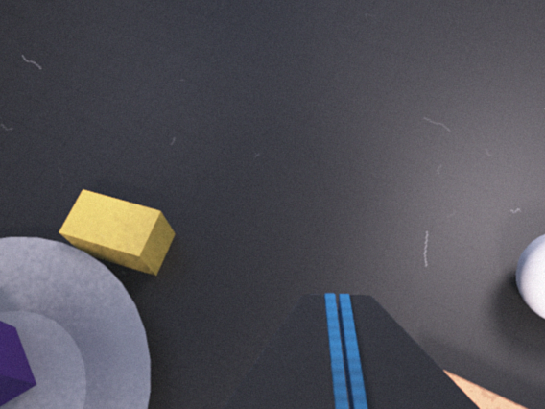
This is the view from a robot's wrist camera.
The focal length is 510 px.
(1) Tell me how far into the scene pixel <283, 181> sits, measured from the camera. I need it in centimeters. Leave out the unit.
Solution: 27.0
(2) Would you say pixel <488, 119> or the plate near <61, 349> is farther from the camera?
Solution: pixel <488, 119>
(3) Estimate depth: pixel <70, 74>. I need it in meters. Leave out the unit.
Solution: 0.316
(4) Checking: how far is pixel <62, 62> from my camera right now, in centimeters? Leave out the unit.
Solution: 32.1
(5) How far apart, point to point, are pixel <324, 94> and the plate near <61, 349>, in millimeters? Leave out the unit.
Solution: 188
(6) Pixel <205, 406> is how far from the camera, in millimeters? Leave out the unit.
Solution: 224
